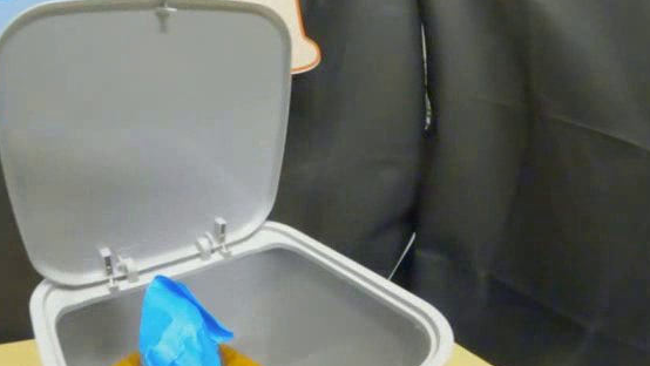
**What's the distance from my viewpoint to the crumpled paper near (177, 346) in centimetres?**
Roughly 10.9 centimetres.

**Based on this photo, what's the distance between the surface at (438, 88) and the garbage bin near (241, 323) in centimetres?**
approx 68.3 centimetres

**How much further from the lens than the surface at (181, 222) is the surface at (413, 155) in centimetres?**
The surface at (413, 155) is farther by 58.1 centimetres.

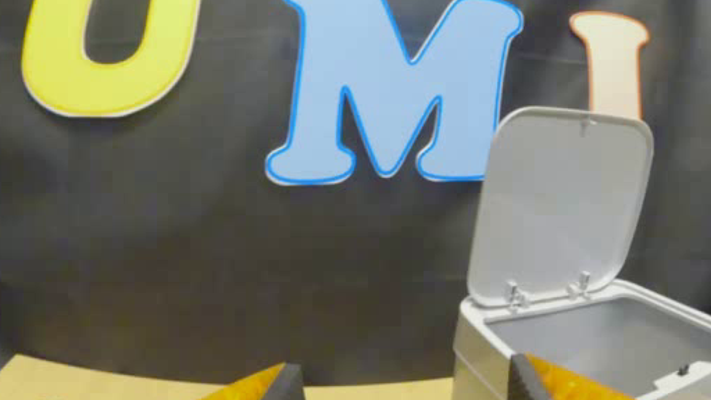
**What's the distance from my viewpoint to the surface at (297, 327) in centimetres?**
Roughly 68.2 centimetres.

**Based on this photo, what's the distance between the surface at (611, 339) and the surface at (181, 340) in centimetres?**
approx 62.1 centimetres

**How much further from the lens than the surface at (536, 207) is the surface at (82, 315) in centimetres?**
The surface at (82, 315) is farther by 24.1 centimetres.

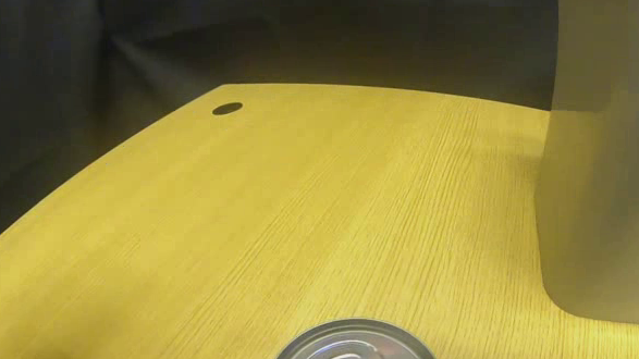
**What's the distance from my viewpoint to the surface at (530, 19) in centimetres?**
Roughly 39.1 centimetres.

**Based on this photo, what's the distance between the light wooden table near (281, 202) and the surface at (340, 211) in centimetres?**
approx 6.0 centimetres

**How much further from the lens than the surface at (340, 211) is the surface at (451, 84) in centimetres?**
The surface at (451, 84) is farther by 21.8 centimetres.

